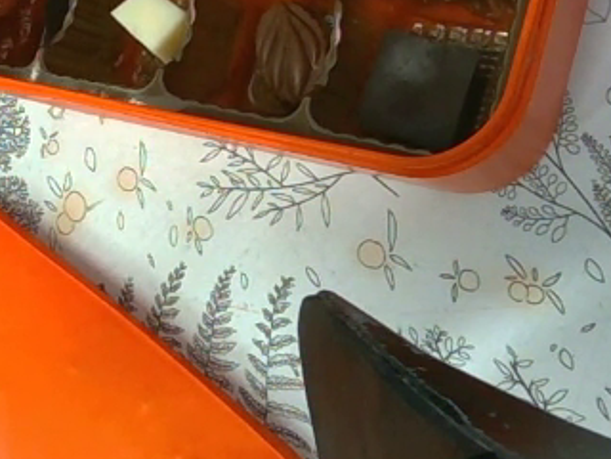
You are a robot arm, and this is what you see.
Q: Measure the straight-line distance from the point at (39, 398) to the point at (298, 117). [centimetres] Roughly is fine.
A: 15 centimetres
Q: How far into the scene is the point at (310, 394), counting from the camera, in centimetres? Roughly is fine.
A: 14 centimetres
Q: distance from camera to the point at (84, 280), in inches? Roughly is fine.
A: 11 inches
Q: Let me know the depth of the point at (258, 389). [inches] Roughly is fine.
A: 10 inches
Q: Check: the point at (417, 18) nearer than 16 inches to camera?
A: yes
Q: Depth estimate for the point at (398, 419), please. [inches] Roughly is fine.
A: 4 inches
